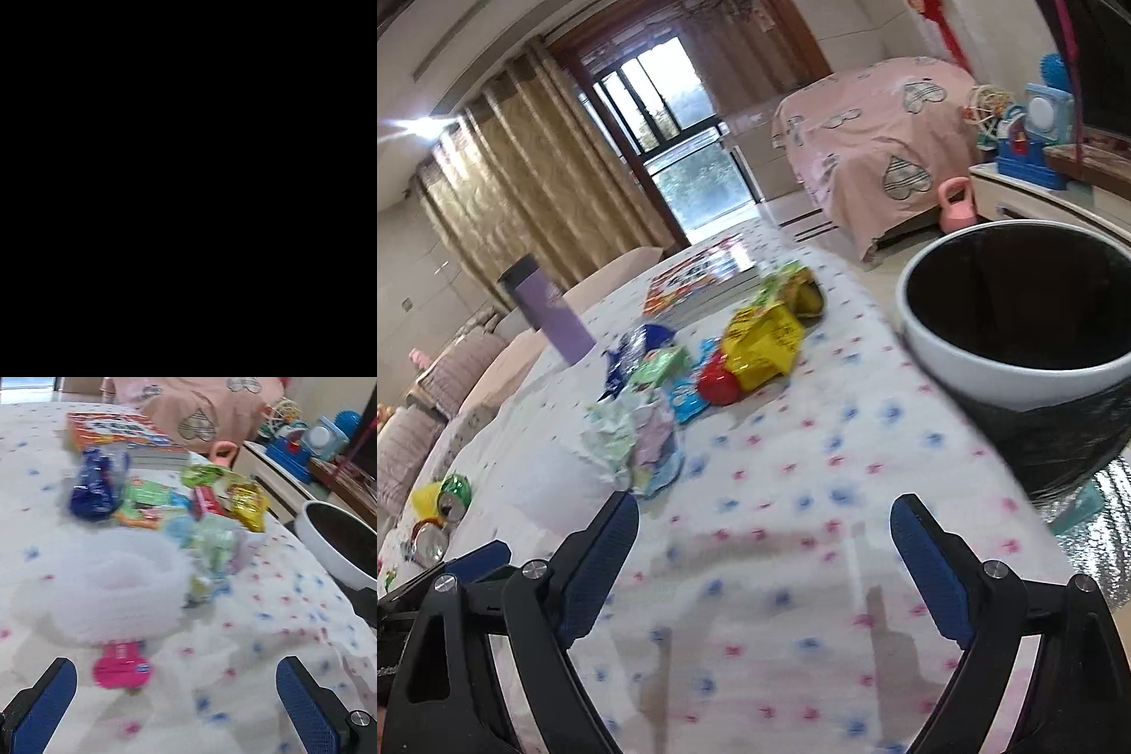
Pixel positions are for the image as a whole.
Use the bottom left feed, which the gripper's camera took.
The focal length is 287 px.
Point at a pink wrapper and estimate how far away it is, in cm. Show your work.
Position in the image: (123, 670)
Edges: (92, 665), (150, 665)
Size in the image = 150 - 92 = 58 px
True size ~ 3.6 cm
Distance from the camera = focal length * true size / size in the image = 287 * 3.6 / 58 = 17.8 cm
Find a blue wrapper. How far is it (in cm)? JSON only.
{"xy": [95, 487], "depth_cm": 25.2}
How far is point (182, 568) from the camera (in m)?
0.161
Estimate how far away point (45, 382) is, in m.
2.578
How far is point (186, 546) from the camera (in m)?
0.197
